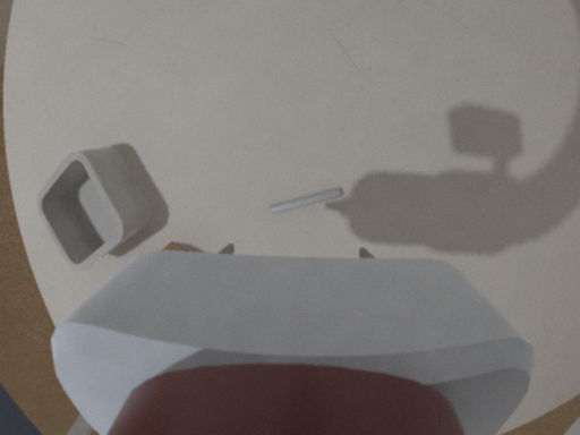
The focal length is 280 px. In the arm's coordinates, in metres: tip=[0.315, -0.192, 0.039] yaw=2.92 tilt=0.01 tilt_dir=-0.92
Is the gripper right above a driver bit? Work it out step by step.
Driver bit: at (305, 201)
Where the gripper would land: (299, 205)
Offset right in the picture ~ 0.005 m
Offset up in the picture ~ 0.004 m
Picture right, in the arm's axes = (cos(yaw), sin(yaw)) = (cos(2.92), sin(2.92)) = (-0.976, 0.220)
Picture up, in the arm's axes = (-sin(yaw), cos(yaw)) = (-0.220, -0.976)
Move = offset right * picture right + offset up * picture up = 0.005 * (-0.976, 0.220) + 0.004 * (-0.220, -0.976) = (-0.006, -0.003) m
Target = tip + move = (0.315, -0.192) + (-0.006, -0.003) = (0.309, -0.195) m
Distance to move = sqrt((-0.006)**2 + (-0.003)**2) = 0.007 m
Lined up (within 0.02 m)? 0.007 < 0.02, so yes
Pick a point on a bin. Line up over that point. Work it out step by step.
Bin: at (85, 210)
Where the gripper would land: (299, 205)
Offset right in the picture ~ -0.239 m
Offset up in the picture ~ -0.012 m
Picture right, in the arm's axes = (cos(yaw), sin(yaw)) = (cos(2.92), sin(2.92)) = (-0.976, 0.220)
Picture up, in the arm's axes = (-sin(yaw), cos(yaw)) = (-0.220, -0.976)
Move = offset right * picture right + offset up * picture up = -0.239 * (-0.976, 0.220) + (-0.012) * (-0.220, -0.976) = (0.236, -0.041) m
Target = tip + move = (0.315, -0.192) + (0.236, -0.041) = (0.551, -0.233) m
Distance to move = sqrt(0.236**2 + (-0.041)**2) = 0.240 m
Lined up already (within 0.02 m)? 0.240 >= 0.02, so no
